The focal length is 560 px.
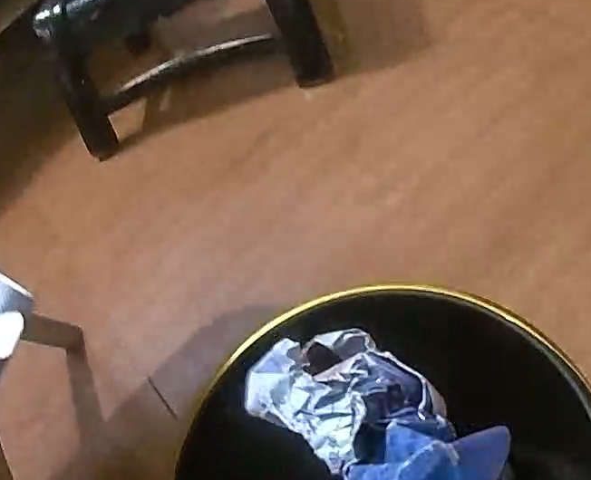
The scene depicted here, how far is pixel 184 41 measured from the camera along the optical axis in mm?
1078

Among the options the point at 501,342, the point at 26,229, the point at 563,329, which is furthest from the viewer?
the point at 26,229

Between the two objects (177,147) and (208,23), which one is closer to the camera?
(177,147)

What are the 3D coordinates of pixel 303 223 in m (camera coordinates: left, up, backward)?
(-0.009, 0.021, -0.684)

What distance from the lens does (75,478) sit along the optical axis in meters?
0.612

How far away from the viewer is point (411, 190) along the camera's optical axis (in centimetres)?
65.4

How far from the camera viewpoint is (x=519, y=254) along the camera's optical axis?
556mm

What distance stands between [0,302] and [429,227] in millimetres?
539

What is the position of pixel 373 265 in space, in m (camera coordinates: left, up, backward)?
(-0.086, -0.028, -0.612)

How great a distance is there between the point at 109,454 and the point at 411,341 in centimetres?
46.7

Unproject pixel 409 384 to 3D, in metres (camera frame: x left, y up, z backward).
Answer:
(-0.026, -0.033, -0.124)

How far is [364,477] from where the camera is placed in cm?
9.3

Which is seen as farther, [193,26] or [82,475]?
[193,26]

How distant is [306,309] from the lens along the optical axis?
0.309 meters

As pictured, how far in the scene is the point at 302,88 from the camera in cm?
84.3

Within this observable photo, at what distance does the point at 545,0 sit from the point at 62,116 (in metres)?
0.954

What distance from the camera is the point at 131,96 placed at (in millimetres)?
891

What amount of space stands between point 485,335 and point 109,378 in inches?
21.08

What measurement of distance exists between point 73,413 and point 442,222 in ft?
1.702

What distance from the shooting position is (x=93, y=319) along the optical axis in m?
0.739

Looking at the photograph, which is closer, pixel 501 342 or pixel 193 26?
pixel 501 342

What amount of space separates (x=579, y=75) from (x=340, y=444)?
2.374ft

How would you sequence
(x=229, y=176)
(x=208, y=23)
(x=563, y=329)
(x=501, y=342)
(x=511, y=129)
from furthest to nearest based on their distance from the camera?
(x=208, y=23) > (x=229, y=176) > (x=511, y=129) > (x=563, y=329) > (x=501, y=342)
